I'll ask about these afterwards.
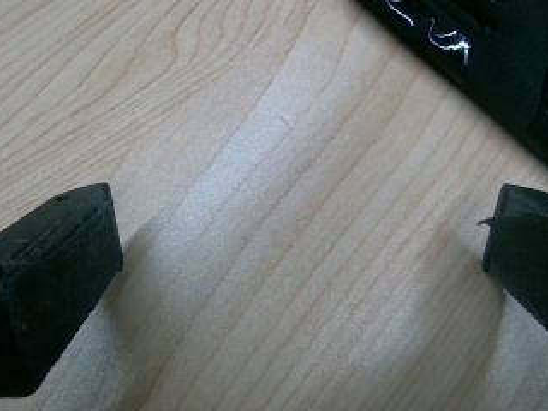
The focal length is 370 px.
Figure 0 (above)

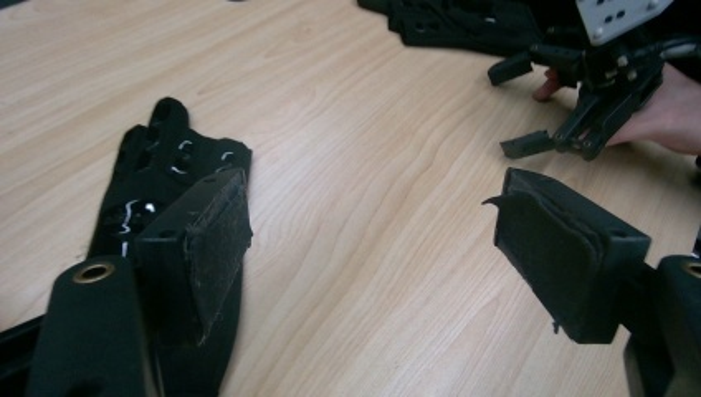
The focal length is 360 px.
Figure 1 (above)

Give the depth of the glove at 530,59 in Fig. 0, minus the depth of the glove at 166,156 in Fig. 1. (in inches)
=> -6 inches
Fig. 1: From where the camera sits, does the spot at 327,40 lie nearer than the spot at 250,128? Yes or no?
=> no
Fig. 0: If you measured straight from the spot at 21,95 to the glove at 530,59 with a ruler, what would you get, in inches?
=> 6 inches
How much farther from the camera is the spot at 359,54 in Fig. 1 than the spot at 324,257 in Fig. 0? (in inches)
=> 11 inches
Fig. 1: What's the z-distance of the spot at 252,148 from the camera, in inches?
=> 12 inches
